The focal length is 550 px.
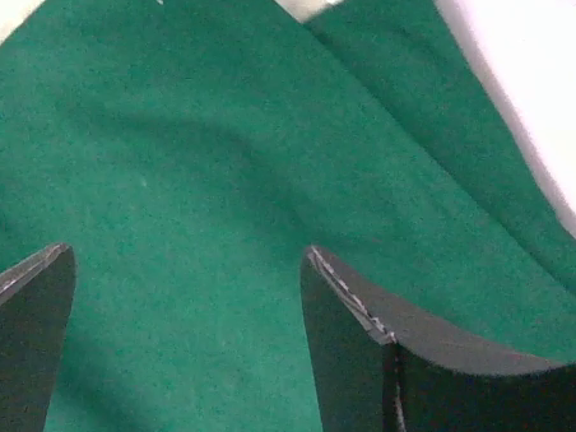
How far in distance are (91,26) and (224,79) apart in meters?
0.070

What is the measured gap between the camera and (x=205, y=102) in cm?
26.6

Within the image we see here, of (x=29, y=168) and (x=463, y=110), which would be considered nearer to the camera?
(x=29, y=168)

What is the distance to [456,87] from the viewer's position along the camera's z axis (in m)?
0.288

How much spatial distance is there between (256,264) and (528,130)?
0.153 metres

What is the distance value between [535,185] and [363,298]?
0.728 ft

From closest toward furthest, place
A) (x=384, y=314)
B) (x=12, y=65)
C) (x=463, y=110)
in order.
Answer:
(x=384, y=314) < (x=12, y=65) < (x=463, y=110)

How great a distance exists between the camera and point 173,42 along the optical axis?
262 millimetres

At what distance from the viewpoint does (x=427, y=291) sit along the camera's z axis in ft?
0.951

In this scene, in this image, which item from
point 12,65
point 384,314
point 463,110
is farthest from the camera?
point 463,110

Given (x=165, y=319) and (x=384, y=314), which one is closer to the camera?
(x=384, y=314)

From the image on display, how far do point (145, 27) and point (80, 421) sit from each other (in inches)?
7.69

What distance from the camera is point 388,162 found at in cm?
28.2

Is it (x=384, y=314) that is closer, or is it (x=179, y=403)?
(x=384, y=314)

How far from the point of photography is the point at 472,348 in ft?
0.261

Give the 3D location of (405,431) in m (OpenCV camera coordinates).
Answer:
(0.016, 0.029, 0.079)

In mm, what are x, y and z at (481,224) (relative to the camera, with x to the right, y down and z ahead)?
(95, 4, 292)

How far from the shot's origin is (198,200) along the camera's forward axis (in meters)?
0.267

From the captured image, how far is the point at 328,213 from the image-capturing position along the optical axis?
0.914 ft

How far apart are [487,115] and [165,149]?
16.2 centimetres

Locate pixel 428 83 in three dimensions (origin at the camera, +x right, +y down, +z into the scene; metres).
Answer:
(0.069, -0.067, 0.286)

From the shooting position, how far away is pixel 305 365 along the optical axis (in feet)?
0.922

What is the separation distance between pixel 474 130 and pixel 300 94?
0.090m
